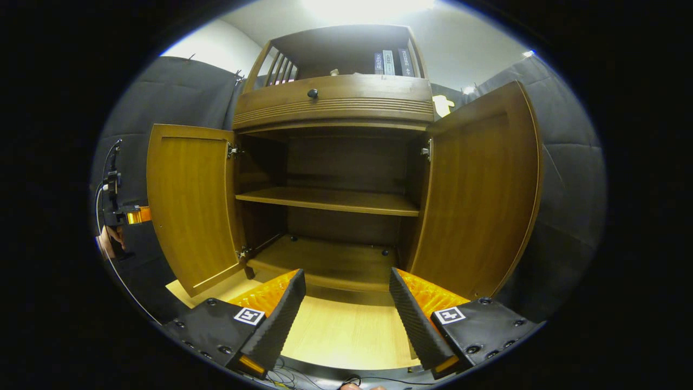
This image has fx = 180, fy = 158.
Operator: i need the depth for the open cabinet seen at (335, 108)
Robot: 13.3 in
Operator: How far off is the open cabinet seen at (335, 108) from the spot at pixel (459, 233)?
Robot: 14.3 in
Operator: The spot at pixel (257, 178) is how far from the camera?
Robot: 21.1 in
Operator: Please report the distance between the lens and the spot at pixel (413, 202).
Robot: 18.2 in
